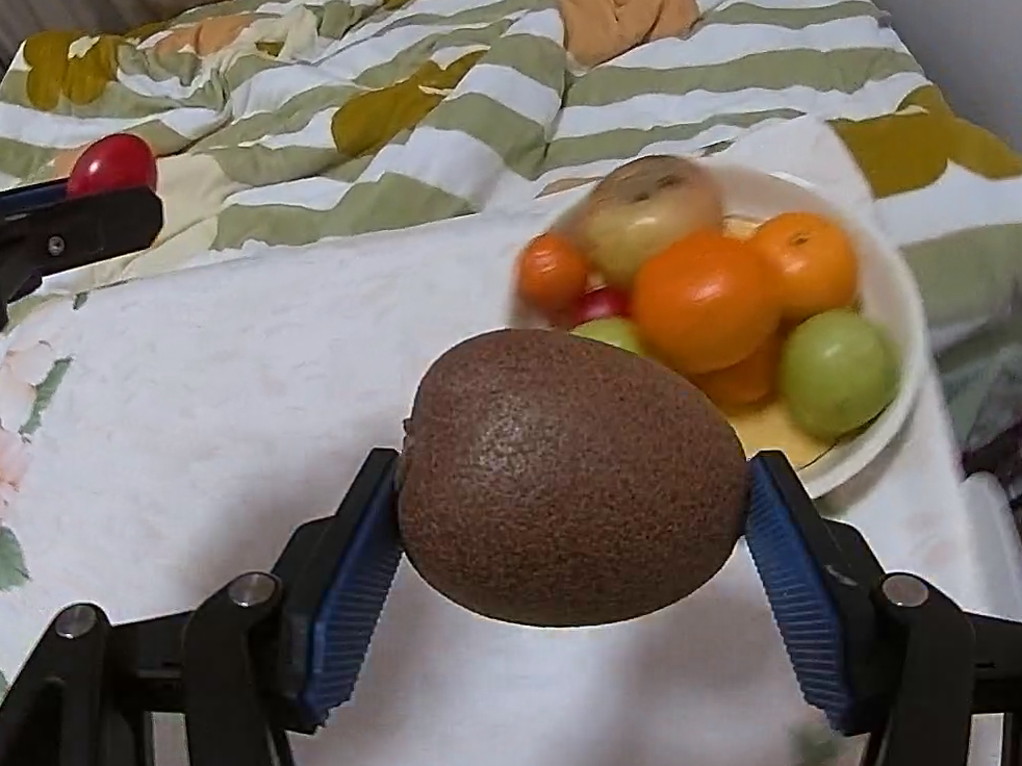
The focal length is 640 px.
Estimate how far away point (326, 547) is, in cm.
8.3
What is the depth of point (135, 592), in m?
0.26
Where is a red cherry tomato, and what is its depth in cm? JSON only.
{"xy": [117, 161], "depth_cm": 14.8}
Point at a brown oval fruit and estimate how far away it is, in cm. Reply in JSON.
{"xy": [573, 485], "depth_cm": 9.4}
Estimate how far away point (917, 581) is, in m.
0.07
